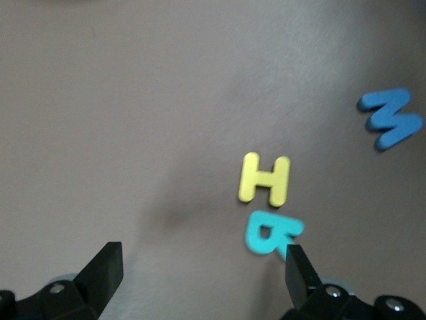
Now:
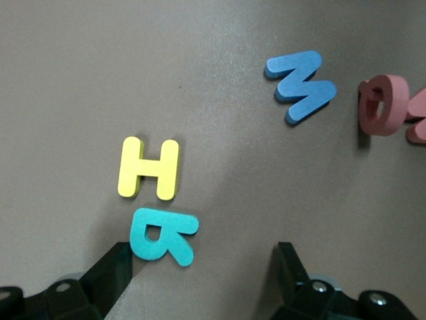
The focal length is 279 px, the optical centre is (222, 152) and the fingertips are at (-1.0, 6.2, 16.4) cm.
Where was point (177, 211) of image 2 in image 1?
[285, 216]
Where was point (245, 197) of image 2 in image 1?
[340, 208]
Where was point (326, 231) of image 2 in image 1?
[408, 242]
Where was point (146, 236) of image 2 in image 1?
[259, 235]
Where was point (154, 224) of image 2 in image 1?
[266, 225]
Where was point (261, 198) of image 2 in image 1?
[354, 210]
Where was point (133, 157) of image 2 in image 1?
[252, 169]
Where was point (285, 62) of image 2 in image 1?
[378, 98]
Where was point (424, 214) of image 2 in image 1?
out of view
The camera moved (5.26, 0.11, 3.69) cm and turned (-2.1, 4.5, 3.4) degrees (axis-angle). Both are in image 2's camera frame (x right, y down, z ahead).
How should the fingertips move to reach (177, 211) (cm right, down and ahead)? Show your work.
Match in image 1: (285, 216)
Lens distortion: small
Corrected for the turn = (285, 216) rotated by (2.1, -4.5, -3.4) degrees = (265, 201)
Parallax in x = 265 - 177 = 88 px
Pixels from centre = 265 - 222 = 43 px
Depth = (focal length * move right - pixels from centre * move ahead) / parallax = (279 * 5.26 - 43 * 3.69) / 88 = (1467.54 - 158.67) / 88 = 1308.87 / 88 = 14.9 cm
Right of the camera = (x - centre x) * depth / focal length = (177 - 222) * 14.9 / 279 = -2.4 cm
Down from the camera = (y - centre y) * depth / focal length = (211 - 152) * 14.9 / 279 = 3.2 cm
From the fingertips = (right, down, depth) - fingertips = (-2.4, 3.2, 14.9) - (-1.0, 6.2, 16.4) = (-1.4, -3.0, -1.5) cm
If I closed now, would that point be between the fingertips? no
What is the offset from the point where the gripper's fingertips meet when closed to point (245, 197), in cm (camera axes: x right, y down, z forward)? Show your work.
Match in image 1: (340, 208)
Lens distortion: small
Corrected for the turn = (340, 208) rotated by (2.1, -4.5, -3.4) degrees = (317, 190)
Parallax in x = 317 - 245 = 72 px
Pixels from centre = 317 - 222 = 95 px
Depth = (focal length * move right - pixels from centre * move ahead) / parallax = (279 * 5.26 - 95 * 3.69) / 72 = (1467.54 - 350.55) / 72 = 1116.99 / 72 = 15.5 cm
Right of the camera = (x - centre x) * depth / focal length = (245 - 222) * 15.5 / 279 = 1.3 cm
Down from the camera = (y - centre y) * depth / focal length = (197 - 152) * 15.5 / 279 = 2.5 cm
From the fingertips = (right, down, depth) - fingertips = (1.3, 2.5, 15.5) - (-1.0, 6.2, 16.4) = (2.3, -3.7, -0.9) cm
If I closed now, would that point be between the fingertips? no
